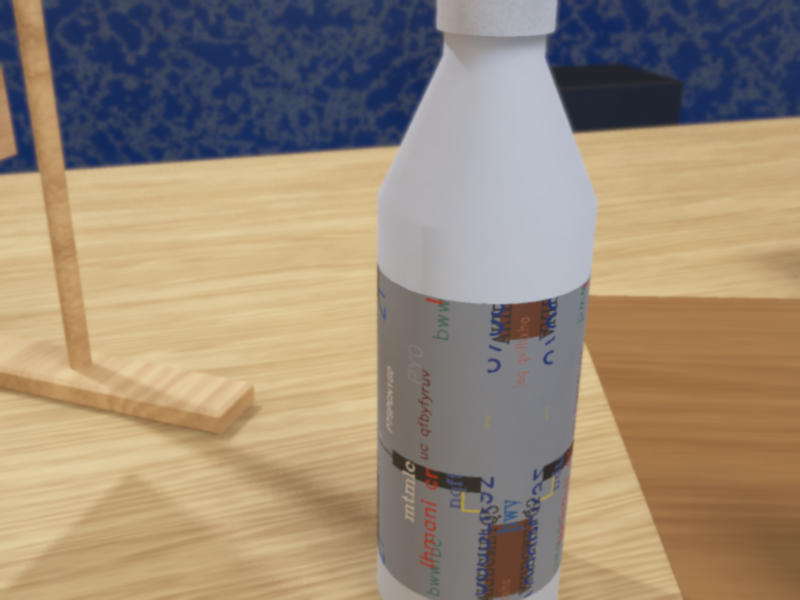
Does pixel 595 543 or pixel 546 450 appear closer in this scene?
pixel 546 450

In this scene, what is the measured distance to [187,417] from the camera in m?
0.38

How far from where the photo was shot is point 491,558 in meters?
0.26

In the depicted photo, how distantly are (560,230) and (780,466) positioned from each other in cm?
19.6

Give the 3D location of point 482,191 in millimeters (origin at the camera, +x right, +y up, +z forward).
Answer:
(20, 26, 220)

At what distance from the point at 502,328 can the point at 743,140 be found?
73.2 centimetres

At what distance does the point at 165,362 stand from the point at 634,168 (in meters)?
0.48

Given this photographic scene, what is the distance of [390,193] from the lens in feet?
0.77

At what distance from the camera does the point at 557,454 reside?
10.06 inches

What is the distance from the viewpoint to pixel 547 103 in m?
0.23

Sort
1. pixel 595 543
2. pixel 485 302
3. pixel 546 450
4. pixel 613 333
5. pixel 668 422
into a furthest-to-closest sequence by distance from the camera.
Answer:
pixel 613 333, pixel 668 422, pixel 595 543, pixel 546 450, pixel 485 302

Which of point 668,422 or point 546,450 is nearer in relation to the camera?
point 546,450

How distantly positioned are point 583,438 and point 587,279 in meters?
0.15

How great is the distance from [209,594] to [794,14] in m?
3.63

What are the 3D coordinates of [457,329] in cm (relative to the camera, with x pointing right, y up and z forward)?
(1.5, -0.8, 23.1)

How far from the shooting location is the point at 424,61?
3295 millimetres

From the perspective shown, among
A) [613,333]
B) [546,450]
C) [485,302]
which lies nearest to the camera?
[485,302]

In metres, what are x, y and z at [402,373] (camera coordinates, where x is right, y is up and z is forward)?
(0.001, -0.020, 0.246)

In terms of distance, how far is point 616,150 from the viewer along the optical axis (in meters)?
0.83

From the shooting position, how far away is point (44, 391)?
15.82 inches

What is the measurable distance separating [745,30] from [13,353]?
3.46 meters

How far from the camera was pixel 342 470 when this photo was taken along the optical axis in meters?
0.36

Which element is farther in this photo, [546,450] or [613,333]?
[613,333]
